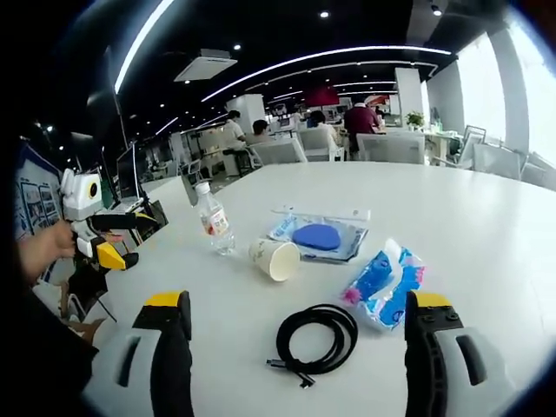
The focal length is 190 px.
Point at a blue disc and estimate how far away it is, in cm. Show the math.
Pixel: (317, 236)
Opposite edges: (293, 233), (340, 239)
Size in the image = √((340 - 293)² + (239 - 233)²) = 47 px
Actual size ≈ 10.9 cm
Distance from the camera = focal length × actual size / size in the image = 190 × 10.9 / 47 = 44.1 cm
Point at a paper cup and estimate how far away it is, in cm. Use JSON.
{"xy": [279, 258], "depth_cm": 31.4}
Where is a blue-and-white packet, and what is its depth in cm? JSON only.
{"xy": [352, 234], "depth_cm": 38.7}
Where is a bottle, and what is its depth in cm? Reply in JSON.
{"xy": [211, 210], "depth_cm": 37.5}
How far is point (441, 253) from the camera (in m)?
0.291
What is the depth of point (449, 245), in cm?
30.1
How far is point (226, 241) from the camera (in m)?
0.414
